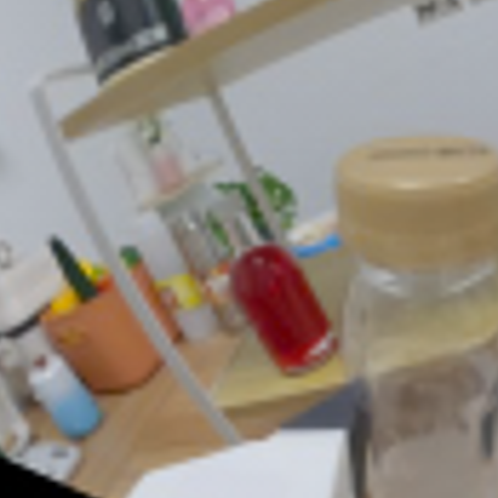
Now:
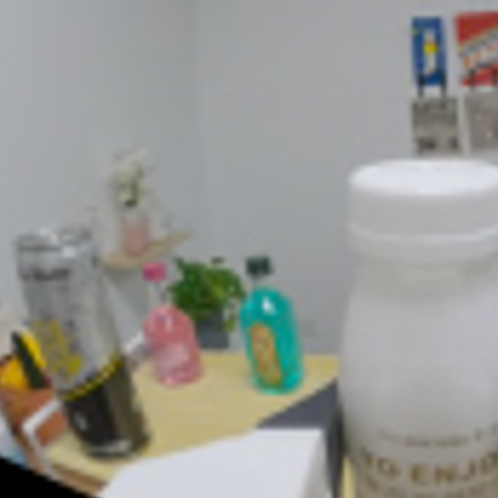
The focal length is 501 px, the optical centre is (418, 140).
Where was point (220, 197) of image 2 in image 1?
[242, 129]
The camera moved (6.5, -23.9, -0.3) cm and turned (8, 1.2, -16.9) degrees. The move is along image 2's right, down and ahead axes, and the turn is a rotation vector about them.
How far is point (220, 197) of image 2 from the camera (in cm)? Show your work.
Match in image 1: (242, 129)
Lens distortion: too large to triangulate
Depth by eye: about 208.2 cm
